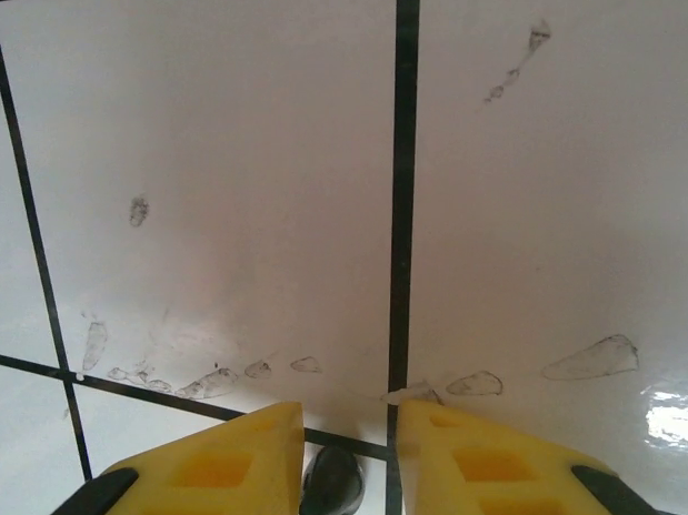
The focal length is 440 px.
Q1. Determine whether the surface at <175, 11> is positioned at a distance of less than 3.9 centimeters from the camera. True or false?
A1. false

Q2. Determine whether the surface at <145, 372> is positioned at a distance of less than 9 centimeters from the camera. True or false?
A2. false

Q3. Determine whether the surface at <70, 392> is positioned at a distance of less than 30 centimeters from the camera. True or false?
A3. true

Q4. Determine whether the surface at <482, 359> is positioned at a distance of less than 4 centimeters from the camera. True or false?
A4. false

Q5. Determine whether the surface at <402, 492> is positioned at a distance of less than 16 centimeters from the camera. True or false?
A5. true

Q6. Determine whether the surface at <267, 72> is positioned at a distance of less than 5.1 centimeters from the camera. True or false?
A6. false

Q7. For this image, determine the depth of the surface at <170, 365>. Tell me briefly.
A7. 11 centimeters from the camera.

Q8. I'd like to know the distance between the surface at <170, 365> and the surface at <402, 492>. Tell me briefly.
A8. 6 centimeters

